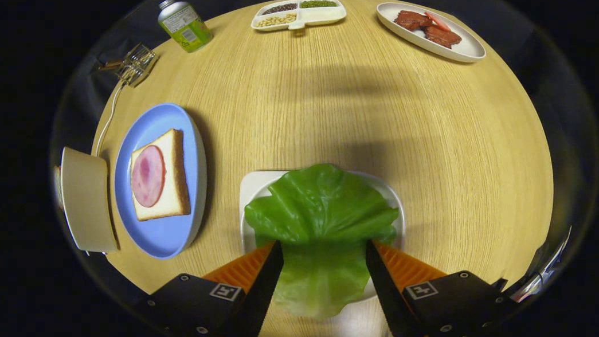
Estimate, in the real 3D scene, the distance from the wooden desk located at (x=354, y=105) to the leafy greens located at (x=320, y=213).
0.118m

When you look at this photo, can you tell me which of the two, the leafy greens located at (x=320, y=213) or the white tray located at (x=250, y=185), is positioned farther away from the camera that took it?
The white tray

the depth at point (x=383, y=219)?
0.129m

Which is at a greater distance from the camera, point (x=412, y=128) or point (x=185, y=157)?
Point (x=185, y=157)

